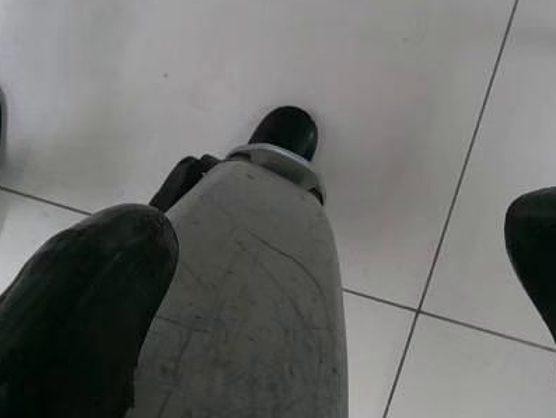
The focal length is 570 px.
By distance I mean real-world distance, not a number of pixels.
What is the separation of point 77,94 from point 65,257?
1.868 feet

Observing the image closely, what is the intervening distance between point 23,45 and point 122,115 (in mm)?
128

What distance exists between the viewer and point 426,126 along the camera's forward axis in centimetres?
59.5

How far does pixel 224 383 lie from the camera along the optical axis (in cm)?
11.2

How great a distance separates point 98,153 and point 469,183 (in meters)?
0.401

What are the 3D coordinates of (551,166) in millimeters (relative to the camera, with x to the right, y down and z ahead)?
(296, -47, 602)

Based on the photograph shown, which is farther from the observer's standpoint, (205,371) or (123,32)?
(123,32)

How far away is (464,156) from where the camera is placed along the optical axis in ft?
1.967

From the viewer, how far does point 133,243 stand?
85 millimetres

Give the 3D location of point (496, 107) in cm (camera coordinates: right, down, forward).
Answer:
(23.4, -11.0, 59.3)

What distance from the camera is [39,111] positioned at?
0.602 metres

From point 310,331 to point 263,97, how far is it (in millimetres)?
475

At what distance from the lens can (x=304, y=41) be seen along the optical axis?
0.584 m

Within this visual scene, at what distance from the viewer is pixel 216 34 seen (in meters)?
0.585

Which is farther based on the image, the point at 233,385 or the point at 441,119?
the point at 441,119

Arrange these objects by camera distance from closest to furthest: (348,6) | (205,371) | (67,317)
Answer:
(67,317), (205,371), (348,6)

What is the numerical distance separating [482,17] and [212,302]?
0.552 meters

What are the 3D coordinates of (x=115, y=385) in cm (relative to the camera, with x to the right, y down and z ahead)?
(-2.2, 2.4, 8.0)

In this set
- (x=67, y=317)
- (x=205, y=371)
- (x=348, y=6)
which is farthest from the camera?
(x=348, y=6)

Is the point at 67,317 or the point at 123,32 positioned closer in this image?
the point at 67,317

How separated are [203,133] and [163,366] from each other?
1.666ft

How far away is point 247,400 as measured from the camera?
112mm

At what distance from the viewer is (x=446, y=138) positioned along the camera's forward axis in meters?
0.597
